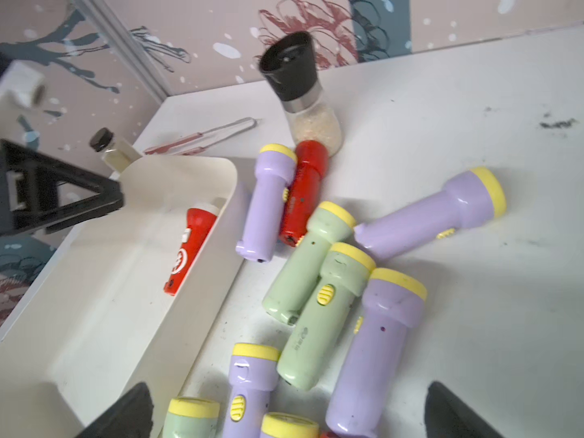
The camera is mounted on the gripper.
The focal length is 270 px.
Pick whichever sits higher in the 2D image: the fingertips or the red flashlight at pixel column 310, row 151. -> The red flashlight at pixel column 310, row 151 is higher in the 2D image.
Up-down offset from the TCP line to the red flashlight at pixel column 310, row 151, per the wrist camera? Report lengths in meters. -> Estimate: 0.030 metres up.
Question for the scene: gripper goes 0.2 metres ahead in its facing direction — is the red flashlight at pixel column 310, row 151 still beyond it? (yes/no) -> yes
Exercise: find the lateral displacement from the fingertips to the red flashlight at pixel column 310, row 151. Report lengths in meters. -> Approximately 0.024 metres right.
